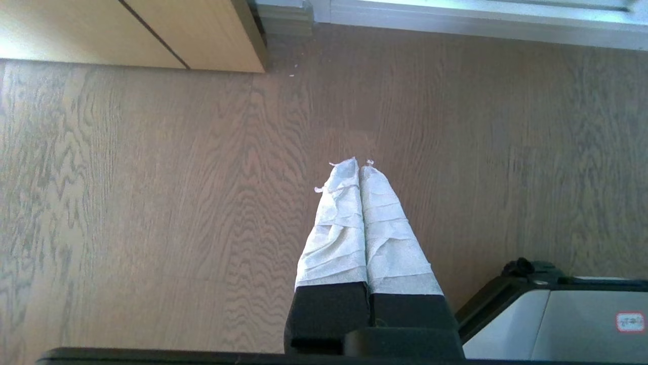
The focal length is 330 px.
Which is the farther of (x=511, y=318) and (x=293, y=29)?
(x=293, y=29)

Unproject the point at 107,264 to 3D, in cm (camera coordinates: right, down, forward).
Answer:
(-45.0, 16.1, 67.3)

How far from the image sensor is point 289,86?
69.5 centimetres

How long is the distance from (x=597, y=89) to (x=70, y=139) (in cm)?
111.4

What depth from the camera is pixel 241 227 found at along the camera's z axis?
0.672m

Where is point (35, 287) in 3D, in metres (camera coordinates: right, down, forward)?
(-0.601, 0.209, 0.673)

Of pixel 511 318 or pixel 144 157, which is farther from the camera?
pixel 144 157

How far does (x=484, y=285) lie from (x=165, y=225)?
2.163 ft

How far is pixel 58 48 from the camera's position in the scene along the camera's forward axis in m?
0.635

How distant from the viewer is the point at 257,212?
26.53 inches

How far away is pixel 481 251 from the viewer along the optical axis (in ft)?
2.184

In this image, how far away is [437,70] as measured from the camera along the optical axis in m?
0.692

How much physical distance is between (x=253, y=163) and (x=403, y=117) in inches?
12.82

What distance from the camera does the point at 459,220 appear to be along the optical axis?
67.1cm

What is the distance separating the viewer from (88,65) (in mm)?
699

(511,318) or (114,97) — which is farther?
(114,97)

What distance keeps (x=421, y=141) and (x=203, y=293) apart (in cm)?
54.5

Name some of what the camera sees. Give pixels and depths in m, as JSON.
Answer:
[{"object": "wood door", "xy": [149, 38], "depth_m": 0.570}]
